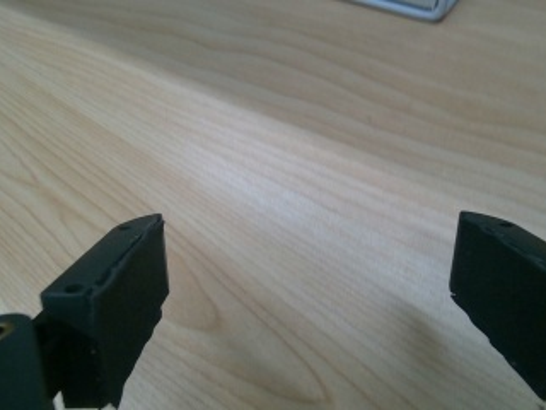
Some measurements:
Operator: Which of the spot at <116, 130> and the spot at <318, 323> is the camera farther from? Answer in a sentence.
Robot: Of the spot at <116, 130> and the spot at <318, 323>, the more distant from the viewpoint is the spot at <116, 130>.
Operator: what is distance of the spot at <12, 210> to the camera
Answer in a sentence.
Robot: Judging by eye, the spot at <12, 210> is 6.2 inches from the camera.
Operator: Kindly provide the distance between the spot at <367, 262> and the spot at <447, 89>. Answer in a sentence.
Robot: A straight line from the spot at <367, 262> to the spot at <447, 89> would be 3.7 inches long.
Operator: Is it the spot at <466, 117> or the spot at <367, 262> that's closer to the camera? Answer in a sentence.
Robot: Depth-wise, of the spot at <466, 117> and the spot at <367, 262>, the nearer is the spot at <367, 262>.
Operator: Checking: how far is the spot at <318, 323> from the spot at <12, 210>? Answer in a sentence.
Robot: Going straight from the spot at <318, 323> to the spot at <12, 210> covers 5.3 inches.
Operator: Roughly how far is the spot at <116, 130> from the spot at <231, 149> in the actual scene? Answer in a sentence.
Robot: The 3D distance between the spot at <116, 130> and the spot at <231, 149> comes to 2.3 inches.
